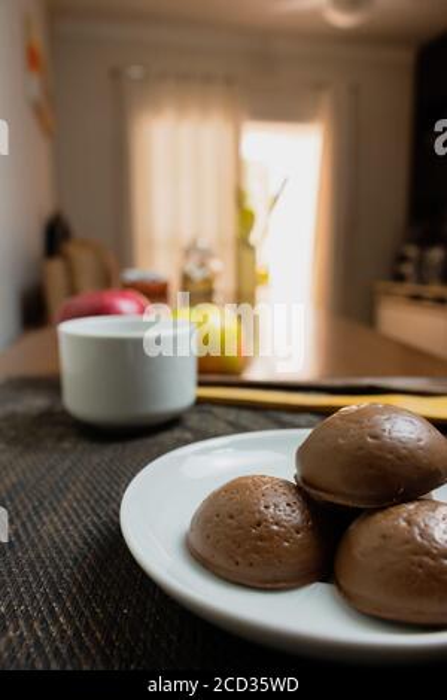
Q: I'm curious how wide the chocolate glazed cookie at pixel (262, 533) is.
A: around 7.2cm
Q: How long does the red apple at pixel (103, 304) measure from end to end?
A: around 6.4cm
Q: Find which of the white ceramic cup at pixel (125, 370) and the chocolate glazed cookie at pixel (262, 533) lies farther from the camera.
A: the white ceramic cup
